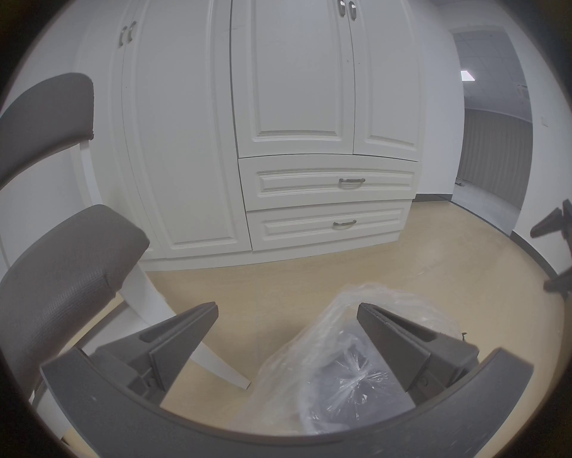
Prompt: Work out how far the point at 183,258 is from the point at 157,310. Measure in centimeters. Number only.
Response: 61.8

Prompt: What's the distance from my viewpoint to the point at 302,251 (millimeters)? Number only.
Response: 694

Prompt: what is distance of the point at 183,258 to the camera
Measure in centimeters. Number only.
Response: 60.8

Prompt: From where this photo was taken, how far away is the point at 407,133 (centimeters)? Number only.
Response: 47.1

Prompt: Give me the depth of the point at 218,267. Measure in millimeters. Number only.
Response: 665

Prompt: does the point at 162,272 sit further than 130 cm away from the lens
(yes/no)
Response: No.

